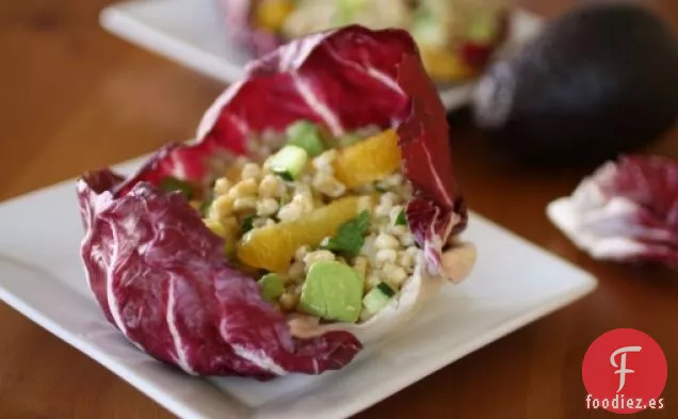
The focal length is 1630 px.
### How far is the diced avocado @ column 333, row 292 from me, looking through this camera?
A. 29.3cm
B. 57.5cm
B

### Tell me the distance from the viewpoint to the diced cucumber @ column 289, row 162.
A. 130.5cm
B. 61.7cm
B

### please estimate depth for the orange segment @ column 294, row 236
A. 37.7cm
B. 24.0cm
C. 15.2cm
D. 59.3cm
D

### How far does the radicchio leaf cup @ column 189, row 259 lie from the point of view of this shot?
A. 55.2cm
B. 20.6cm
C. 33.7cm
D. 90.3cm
A

